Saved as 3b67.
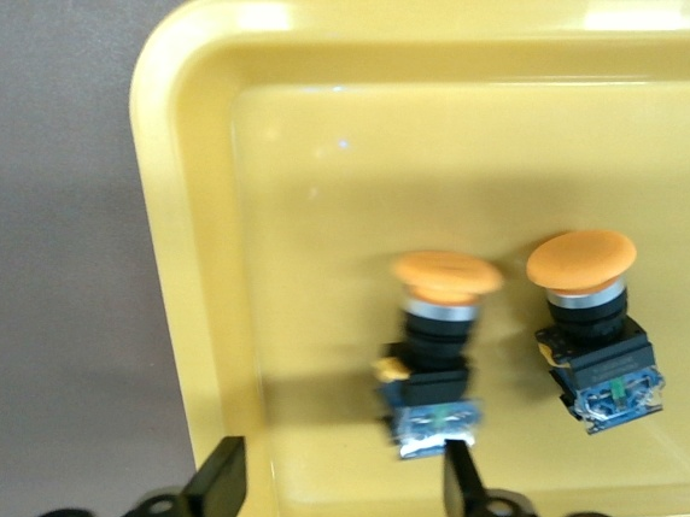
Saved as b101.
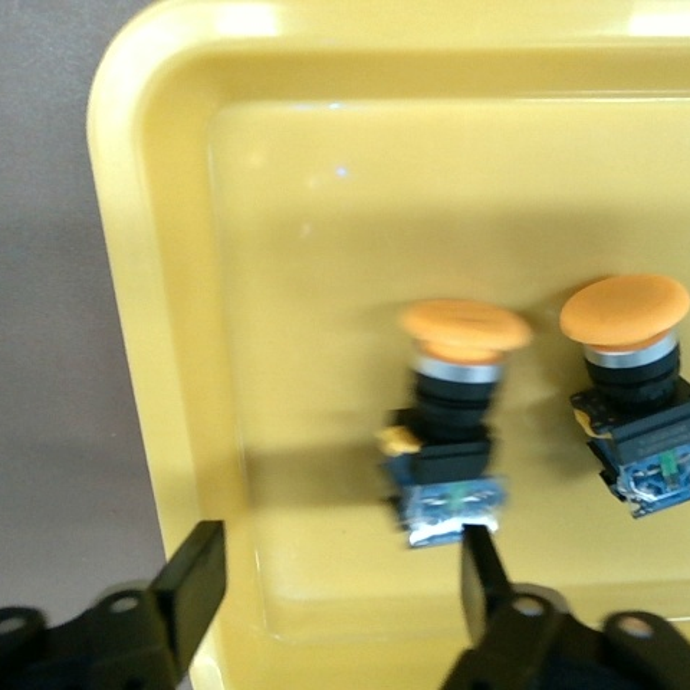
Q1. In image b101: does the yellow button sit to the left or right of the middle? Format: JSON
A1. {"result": "right"}

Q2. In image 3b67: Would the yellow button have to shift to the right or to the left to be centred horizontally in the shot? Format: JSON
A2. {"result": "left"}

